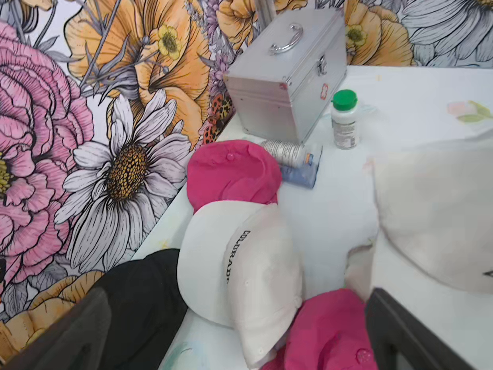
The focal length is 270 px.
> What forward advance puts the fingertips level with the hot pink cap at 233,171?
39.7 centimetres
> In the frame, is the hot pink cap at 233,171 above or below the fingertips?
above
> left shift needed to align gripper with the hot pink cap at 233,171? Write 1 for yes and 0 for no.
1
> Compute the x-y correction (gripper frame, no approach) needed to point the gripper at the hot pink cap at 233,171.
left: 1.3 centimetres, then down: 18.3 centimetres
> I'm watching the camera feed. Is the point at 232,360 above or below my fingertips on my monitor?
below
